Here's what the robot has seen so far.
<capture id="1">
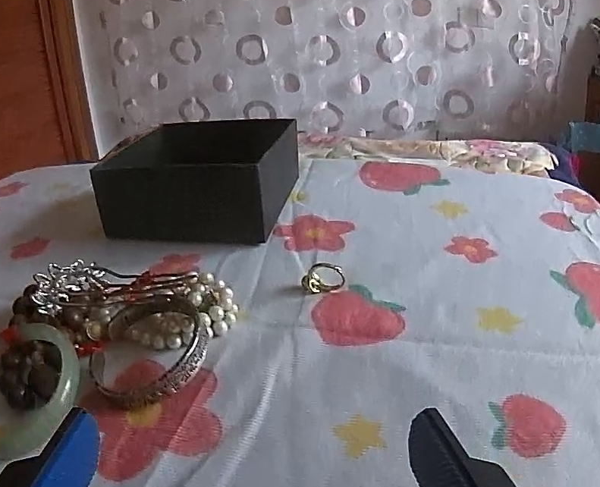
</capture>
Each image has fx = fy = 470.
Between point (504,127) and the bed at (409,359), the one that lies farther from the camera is point (504,127).
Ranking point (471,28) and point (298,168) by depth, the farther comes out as point (471,28).
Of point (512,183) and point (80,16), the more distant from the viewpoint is point (80,16).
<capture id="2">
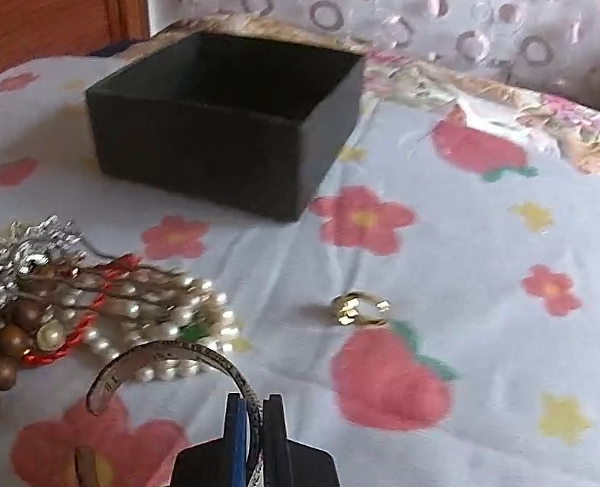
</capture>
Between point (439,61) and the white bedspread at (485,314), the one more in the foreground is the white bedspread at (485,314).
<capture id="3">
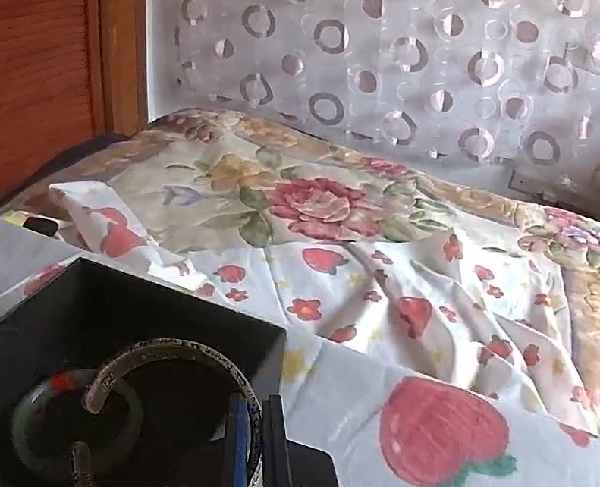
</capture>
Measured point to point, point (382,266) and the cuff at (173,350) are 0.71 m apart.
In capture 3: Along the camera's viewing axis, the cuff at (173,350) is 0.13 m out.
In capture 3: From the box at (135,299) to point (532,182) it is 1.94 m.
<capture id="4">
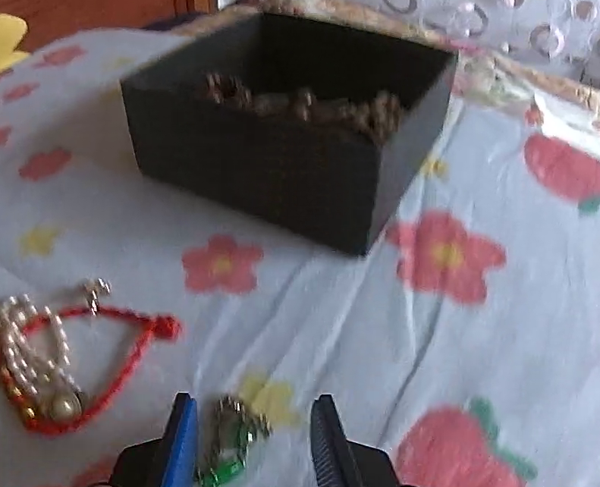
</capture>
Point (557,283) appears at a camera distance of 0.19 m.
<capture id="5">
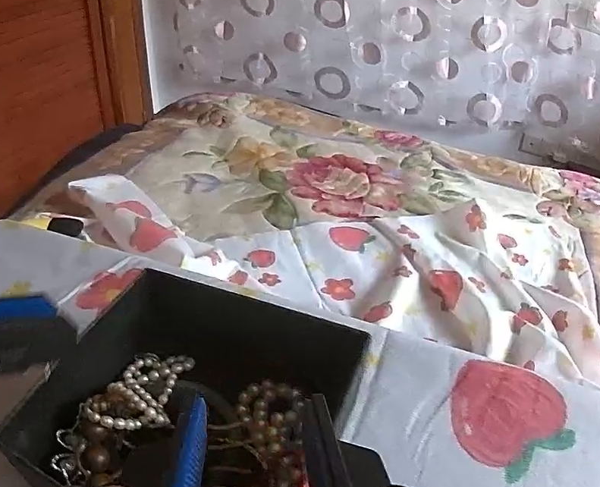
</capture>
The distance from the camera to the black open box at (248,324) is 0.23 m.
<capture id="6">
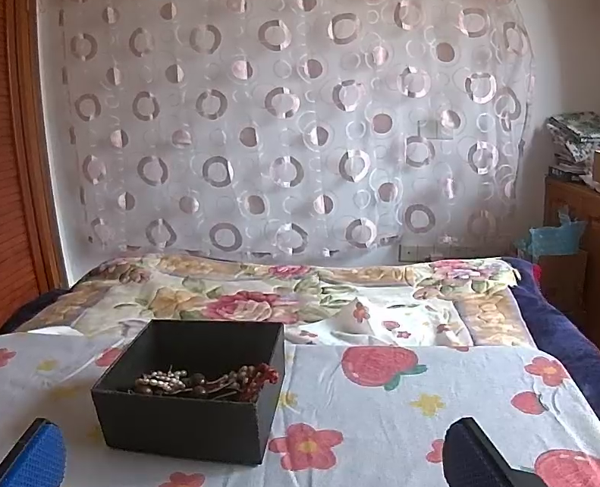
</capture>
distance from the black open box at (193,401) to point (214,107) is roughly 1.99 m
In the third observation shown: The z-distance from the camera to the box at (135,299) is 0.23 m.
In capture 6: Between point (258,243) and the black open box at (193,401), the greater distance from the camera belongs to point (258,243).
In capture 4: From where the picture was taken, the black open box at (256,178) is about 0.19 m away.
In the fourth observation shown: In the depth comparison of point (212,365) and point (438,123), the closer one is point (212,365).
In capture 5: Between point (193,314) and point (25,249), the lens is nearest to point (193,314).
